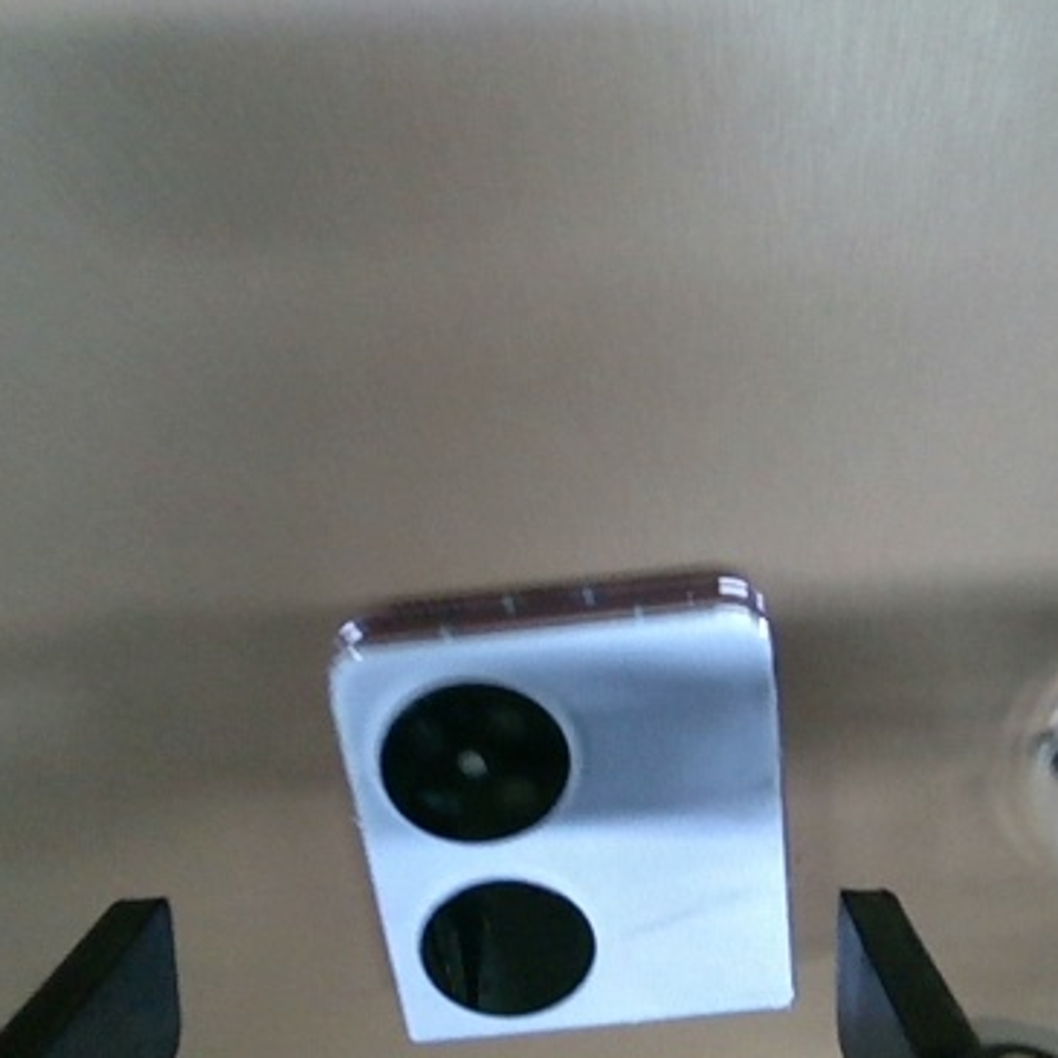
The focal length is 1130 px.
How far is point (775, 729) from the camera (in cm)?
18.9
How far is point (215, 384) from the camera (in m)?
0.179
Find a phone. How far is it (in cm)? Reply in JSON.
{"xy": [557, 746], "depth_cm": 19.0}
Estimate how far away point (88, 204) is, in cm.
16.9
